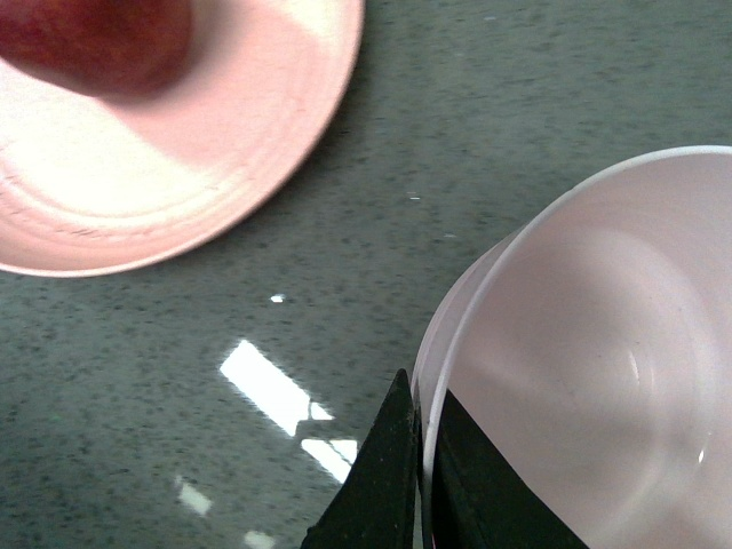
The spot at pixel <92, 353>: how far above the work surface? Its height is 0.0 centimetres.
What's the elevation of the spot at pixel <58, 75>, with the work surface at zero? It's 5.1 centimetres up.
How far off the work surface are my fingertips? The drop is 8.9 centimetres.
